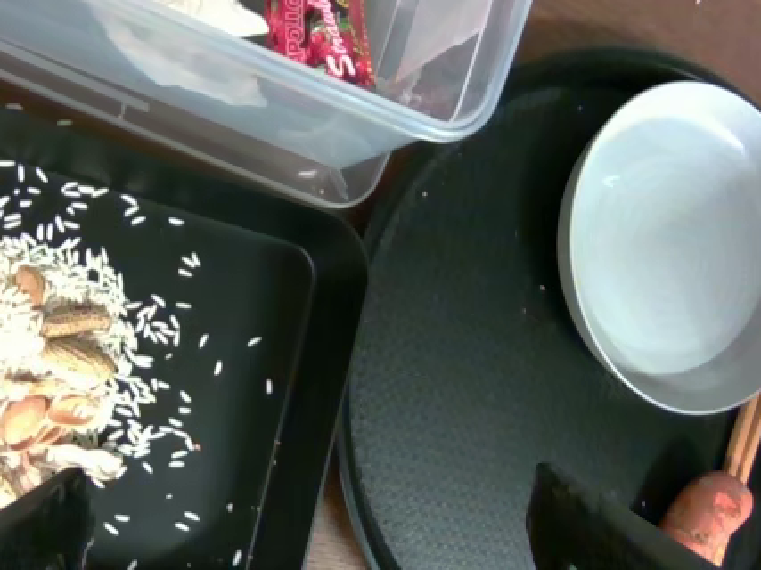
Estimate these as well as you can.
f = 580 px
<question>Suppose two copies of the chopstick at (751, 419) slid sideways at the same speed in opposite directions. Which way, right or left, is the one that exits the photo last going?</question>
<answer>Left</answer>
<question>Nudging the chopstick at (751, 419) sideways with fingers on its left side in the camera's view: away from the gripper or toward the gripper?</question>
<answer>Away from the gripper</answer>
